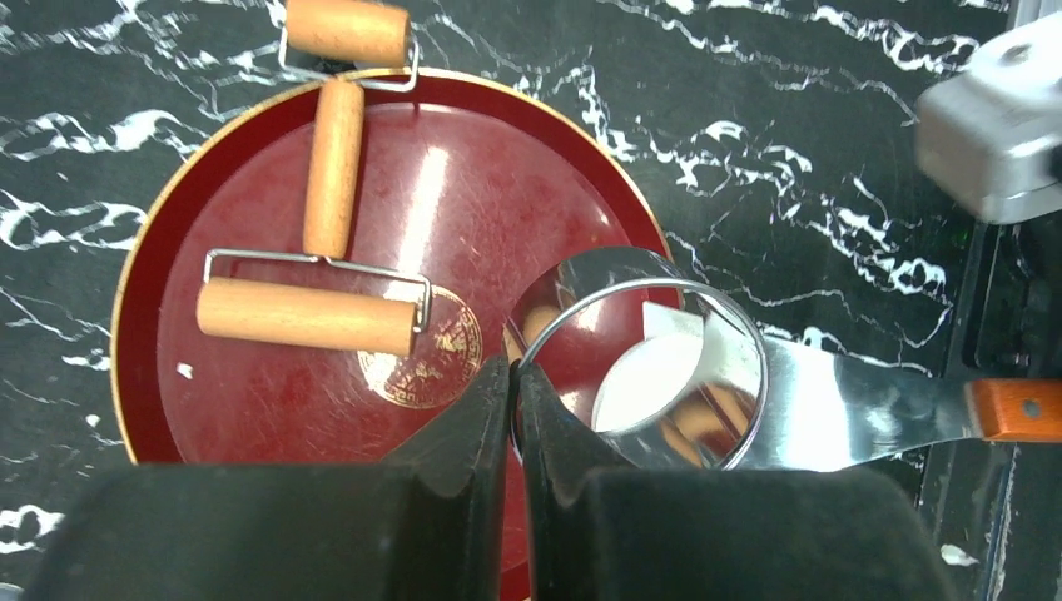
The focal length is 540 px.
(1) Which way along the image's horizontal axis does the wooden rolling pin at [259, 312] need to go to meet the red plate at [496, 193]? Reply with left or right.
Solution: Right
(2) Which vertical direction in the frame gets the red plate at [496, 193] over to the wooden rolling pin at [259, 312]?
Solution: Down
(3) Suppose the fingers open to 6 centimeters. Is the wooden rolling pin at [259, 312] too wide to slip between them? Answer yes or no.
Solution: No
